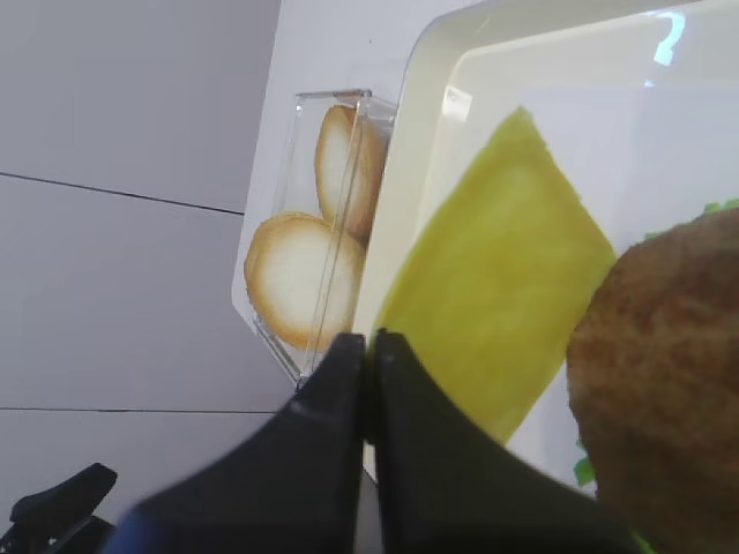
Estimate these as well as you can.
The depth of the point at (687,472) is 13.7 centimetres.
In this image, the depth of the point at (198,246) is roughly 106.0 centimetres.
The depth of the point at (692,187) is 19.0 centimetres.
